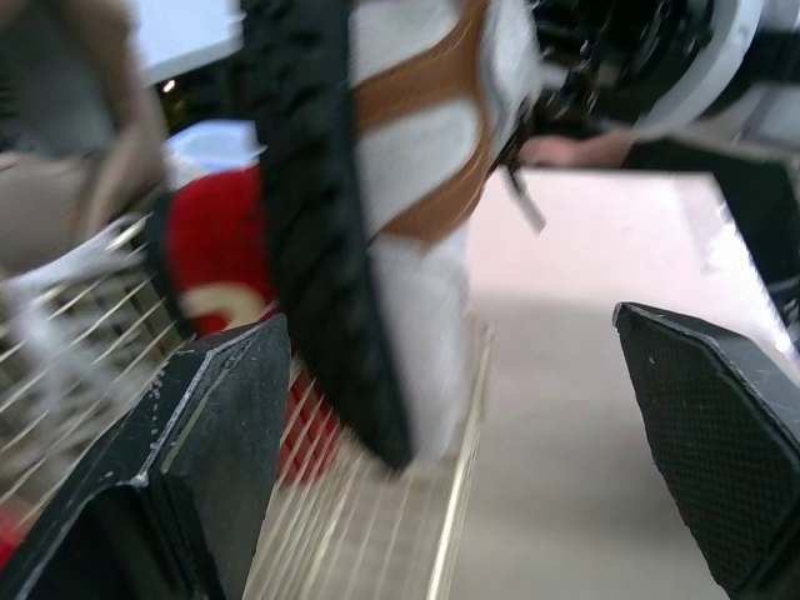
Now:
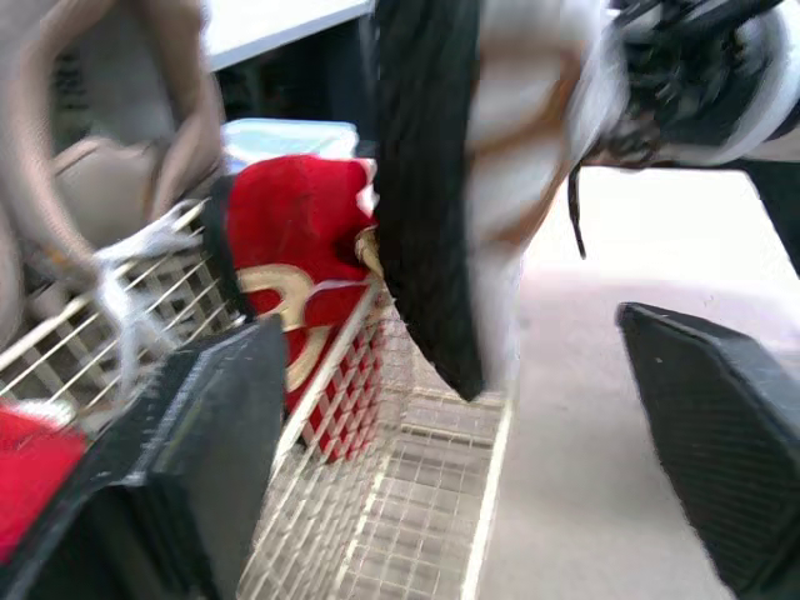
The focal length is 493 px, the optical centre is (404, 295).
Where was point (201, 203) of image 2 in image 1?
[143, 219]
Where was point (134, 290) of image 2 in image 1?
[64, 316]
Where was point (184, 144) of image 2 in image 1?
[121, 157]
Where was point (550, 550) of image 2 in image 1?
[517, 569]
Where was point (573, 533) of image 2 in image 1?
[540, 549]
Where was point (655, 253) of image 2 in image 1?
[623, 258]
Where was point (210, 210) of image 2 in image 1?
[154, 225]
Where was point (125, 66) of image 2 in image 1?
[55, 72]
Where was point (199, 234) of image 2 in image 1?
[142, 251]
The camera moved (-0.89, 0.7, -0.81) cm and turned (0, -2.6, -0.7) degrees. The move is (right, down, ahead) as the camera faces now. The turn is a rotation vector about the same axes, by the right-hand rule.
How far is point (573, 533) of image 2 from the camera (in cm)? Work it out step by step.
Match in image 1: (540, 549)
Lens distortion: small
Without the rotation = (540, 549) rotated by (0, 2.6, 0.7) degrees = (561, 554)
Parallax in y = 554 - 533 = 21 px
Pixels from centre = 554 - 295 = 259 px
Depth = (focal length * move down - pixels from centre * move ahead) / parallax = (493 * 0.7 - 259 * (-0.81)) / 21 = (345.1 - (-209.79)) / 21 = 554.89 / 21 = 26.4 cm
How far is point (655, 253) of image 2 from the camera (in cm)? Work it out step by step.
Match in image 1: (623, 258)
Lens distortion: small
Without the rotation = (623, 258) rotated by (0, 2.6, 0.7) degrees = (651, 260)
Parallax in y = 260 - 253 = 7 px, too small to triangulate
Estimated depth: about 45.2 cm
